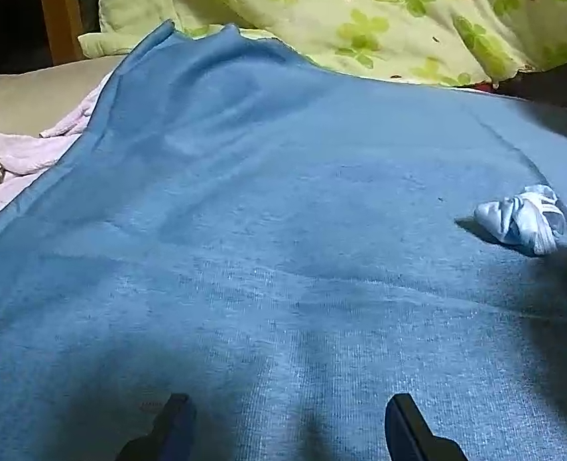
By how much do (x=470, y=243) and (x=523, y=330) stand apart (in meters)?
0.079

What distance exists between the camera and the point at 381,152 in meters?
0.376

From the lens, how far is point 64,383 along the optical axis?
0.179m

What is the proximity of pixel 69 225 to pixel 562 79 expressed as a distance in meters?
0.883

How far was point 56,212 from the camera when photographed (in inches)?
12.63

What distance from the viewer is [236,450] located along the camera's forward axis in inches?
6.01

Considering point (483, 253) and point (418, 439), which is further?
point (483, 253)

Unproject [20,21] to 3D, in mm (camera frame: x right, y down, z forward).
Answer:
(-575, -496, 684)

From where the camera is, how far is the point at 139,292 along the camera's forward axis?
0.231m

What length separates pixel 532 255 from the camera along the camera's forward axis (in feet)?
0.800

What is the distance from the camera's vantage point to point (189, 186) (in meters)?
0.329

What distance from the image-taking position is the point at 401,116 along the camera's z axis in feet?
1.532

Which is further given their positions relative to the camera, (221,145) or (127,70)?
(127,70)

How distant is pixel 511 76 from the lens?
0.713m

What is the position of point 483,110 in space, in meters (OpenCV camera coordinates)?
(0.282, -0.182, 0.520)

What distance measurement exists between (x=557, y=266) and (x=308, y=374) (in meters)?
0.186

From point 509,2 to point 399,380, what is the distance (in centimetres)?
85.3

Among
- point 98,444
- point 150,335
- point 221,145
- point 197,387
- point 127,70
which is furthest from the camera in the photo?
point 127,70

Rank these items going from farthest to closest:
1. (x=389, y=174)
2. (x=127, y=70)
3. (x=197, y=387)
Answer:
1. (x=127, y=70)
2. (x=389, y=174)
3. (x=197, y=387)

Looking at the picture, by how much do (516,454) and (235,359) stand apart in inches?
5.65

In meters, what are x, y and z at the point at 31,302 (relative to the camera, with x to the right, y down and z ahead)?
(-0.165, 0.041, 0.227)

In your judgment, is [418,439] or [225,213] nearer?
[418,439]

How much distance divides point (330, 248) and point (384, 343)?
8.2cm
